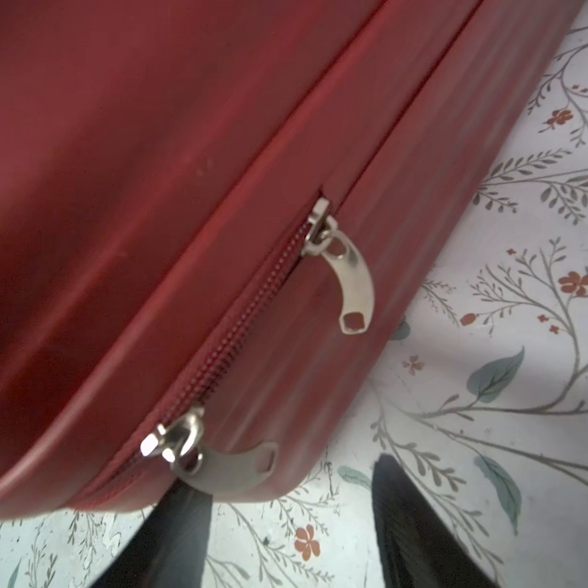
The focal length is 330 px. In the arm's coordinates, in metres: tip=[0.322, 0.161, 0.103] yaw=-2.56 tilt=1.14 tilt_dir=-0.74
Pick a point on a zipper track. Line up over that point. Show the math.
Zipper track: at (232, 341)
Where the gripper would land: (381, 503)
Offset right in the picture: about 0.003 m
Offset up in the picture: about 0.023 m
Picture right, in the arm's axes = (cos(yaw), sin(yaw)) = (cos(-2.56), sin(-2.56)) = (-0.836, -0.549)
Picture up, in the arm's axes = (-sin(yaw), cos(yaw)) = (0.549, -0.836)
Move = offset right * picture right + offset up * picture up = 0.003 * (-0.836, -0.549) + 0.023 * (0.549, -0.836) = (0.010, -0.021) m
Goal = tip + move = (0.322, 0.161) + (0.010, -0.021) = (0.332, 0.140) m
Distance to move = sqrt(0.010^2 + (-0.021)^2) = 0.023 m
Lined up before moving (within 0.02 m)? 0.023 >= 0.02, so no
